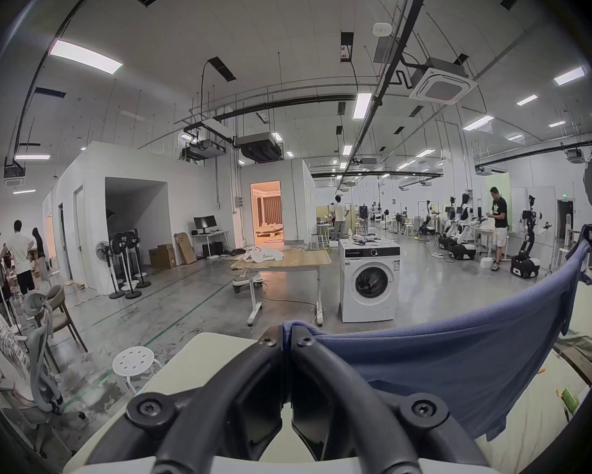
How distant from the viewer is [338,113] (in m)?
6.811

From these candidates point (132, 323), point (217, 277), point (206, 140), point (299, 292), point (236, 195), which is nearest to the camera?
point (132, 323)

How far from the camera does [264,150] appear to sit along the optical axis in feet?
18.186

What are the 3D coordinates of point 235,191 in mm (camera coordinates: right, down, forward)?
(-2083, -1598, 6487)

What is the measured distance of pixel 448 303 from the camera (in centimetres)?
195.9

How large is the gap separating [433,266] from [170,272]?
598.8cm

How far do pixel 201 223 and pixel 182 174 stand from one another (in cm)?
160.2

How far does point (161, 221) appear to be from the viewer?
4516 mm

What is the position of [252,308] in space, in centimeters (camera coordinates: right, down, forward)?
(-56.4, 93.6, 239.4)

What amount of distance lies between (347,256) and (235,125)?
5943mm

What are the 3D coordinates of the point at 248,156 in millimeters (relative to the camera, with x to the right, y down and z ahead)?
(-1505, -2585, 5811)

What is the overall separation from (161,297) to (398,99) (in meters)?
8.880

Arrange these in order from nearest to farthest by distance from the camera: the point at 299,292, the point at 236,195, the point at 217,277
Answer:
1. the point at 299,292
2. the point at 217,277
3. the point at 236,195

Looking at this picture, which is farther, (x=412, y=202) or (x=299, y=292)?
(x=412, y=202)

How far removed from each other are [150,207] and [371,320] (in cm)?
587.6

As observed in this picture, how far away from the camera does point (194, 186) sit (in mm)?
5467

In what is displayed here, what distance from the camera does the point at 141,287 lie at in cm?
299.0

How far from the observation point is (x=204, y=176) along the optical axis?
5946mm

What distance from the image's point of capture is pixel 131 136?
5171mm

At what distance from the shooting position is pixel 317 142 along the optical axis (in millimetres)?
8748

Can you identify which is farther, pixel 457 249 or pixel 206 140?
pixel 206 140

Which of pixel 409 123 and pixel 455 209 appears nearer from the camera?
pixel 455 209

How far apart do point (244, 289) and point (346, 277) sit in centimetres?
186.9
